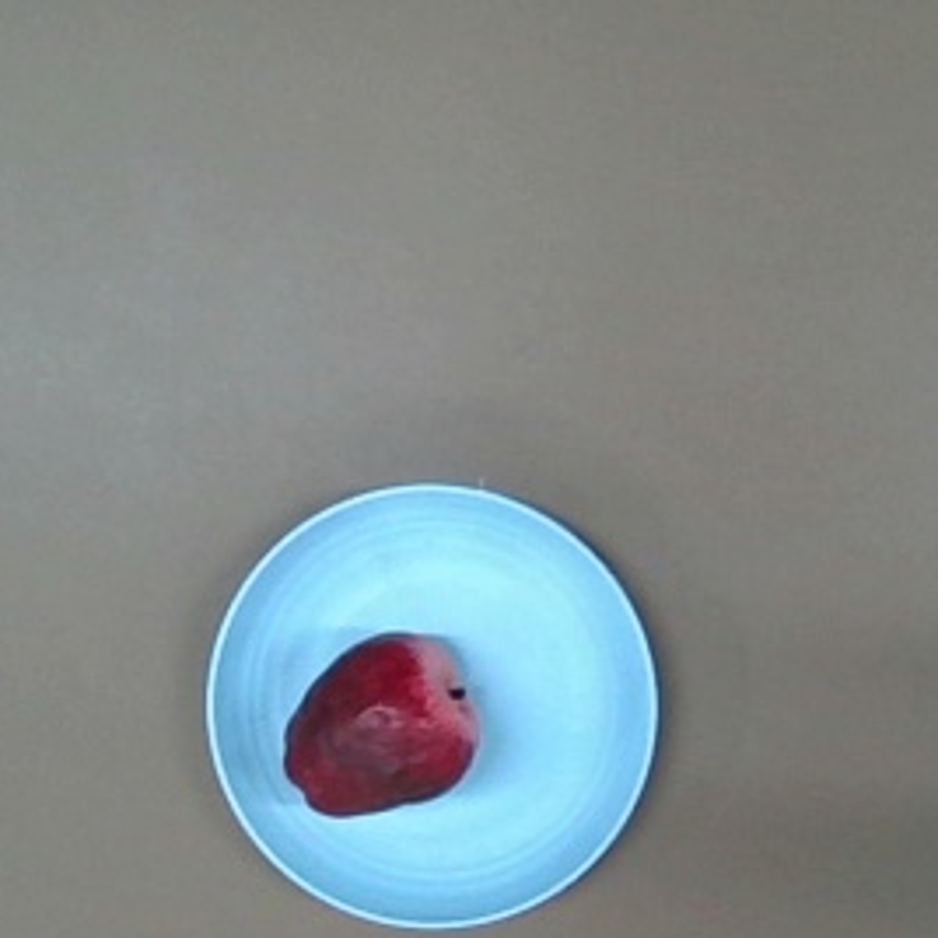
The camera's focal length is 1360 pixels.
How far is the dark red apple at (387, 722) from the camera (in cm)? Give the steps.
Physical span ~ 8.1 cm
Edge pixels: (286, 762), (466, 693)
Apparent span = sqrt((466 - 286)**2 + (762 - 693)**2) = 193 px
Depth = focal length * physical span / apparent span = 1360 * 8.1 / 193 = 57.1 cm
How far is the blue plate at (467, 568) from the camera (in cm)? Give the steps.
Physical span ~ 19.9 cm
Edge pixels: (208, 707), (656, 707)
Apparent span = 656 - 208 = 448 px
Depth = focal length * physical span / apparent span = 1360 * 19.9 / 448 = 60.4 cm
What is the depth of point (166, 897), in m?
0.633
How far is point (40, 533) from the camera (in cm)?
61.7
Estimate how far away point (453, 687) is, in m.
0.589
